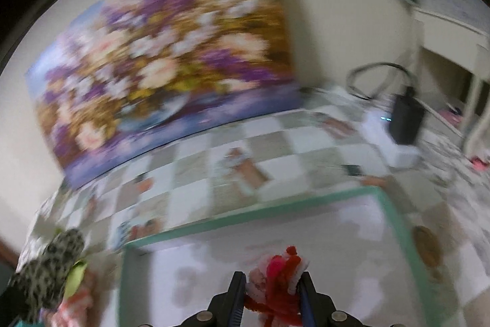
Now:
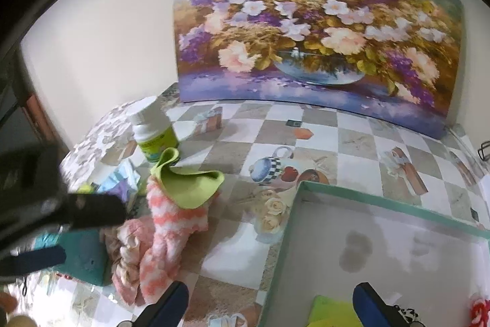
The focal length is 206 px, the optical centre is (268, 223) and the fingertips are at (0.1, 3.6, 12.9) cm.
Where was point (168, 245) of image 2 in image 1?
[74, 324]
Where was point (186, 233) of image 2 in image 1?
[79, 312]
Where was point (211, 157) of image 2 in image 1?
[90, 241]
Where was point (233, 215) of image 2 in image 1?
[106, 286]
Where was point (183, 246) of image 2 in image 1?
[85, 321]
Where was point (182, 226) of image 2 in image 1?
[73, 308]
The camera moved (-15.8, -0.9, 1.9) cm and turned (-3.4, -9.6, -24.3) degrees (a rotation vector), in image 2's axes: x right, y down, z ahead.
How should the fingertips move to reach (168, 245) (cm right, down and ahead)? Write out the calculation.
Match in image 1: (74, 324)
Lens distortion: too large to triangulate
Depth: about 17.6 cm
Right of the camera: about -9.4 cm
Down from the camera: about 2.0 cm
Offset = (right, down, depth) - fingertips = (-9.4, 2.0, 17.6) - (0.1, 3.6, 12.9) = (-9.5, -1.6, 4.7) cm
Between the fingers? no
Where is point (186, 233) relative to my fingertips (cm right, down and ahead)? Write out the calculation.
Match in image 1: (79, 312)
Lens distortion: too large to triangulate
Depth: about 17.9 cm
Right of the camera: about -7.6 cm
Down from the camera: about 0.9 cm
Offset = (right, down, depth) - fingertips = (-7.6, 0.9, 17.9) - (0.1, 3.6, 12.9) = (-7.7, -2.7, 5.0) cm
Between the fingers? no
